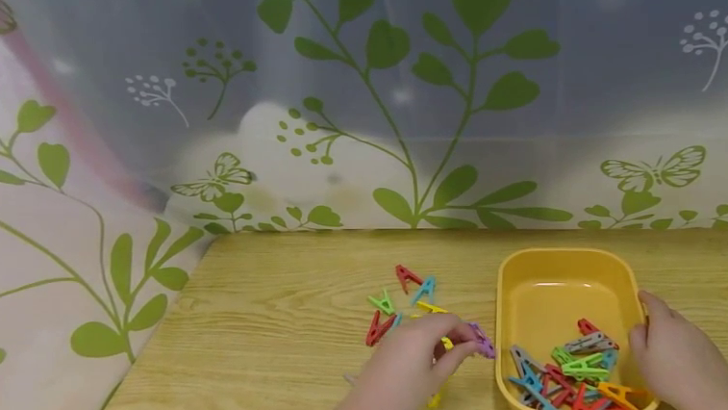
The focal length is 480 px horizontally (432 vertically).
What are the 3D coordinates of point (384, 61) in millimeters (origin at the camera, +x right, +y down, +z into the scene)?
(24, -175, 533)

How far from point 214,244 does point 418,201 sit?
395 mm

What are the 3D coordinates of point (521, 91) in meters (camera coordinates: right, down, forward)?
(0.171, -0.137, 0.506)

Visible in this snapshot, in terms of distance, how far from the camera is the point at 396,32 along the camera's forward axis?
50.4 cm

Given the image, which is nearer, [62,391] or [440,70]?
[440,70]

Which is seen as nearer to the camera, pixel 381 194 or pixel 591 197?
pixel 591 197

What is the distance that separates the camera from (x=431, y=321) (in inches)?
17.04

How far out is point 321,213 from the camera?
0.771 meters

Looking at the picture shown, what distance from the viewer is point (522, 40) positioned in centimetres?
46.7

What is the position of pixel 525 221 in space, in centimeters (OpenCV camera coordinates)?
(23.2, 2.6, 67.4)

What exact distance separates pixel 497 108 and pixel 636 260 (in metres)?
0.336

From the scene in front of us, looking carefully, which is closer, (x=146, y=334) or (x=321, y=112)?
(x=321, y=112)

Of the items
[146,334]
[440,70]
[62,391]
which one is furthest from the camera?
[146,334]

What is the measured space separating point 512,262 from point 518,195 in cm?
10.1

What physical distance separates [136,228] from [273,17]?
14.37 inches

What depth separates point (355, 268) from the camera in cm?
75.0

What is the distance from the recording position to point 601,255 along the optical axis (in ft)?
1.898

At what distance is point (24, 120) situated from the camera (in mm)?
615

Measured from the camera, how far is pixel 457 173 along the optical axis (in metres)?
0.623

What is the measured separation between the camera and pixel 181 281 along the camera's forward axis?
2.585 feet

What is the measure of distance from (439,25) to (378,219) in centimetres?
35.1

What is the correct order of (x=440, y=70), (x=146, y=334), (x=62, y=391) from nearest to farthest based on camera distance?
(x=440, y=70), (x=62, y=391), (x=146, y=334)

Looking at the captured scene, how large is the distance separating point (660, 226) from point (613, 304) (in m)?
0.174
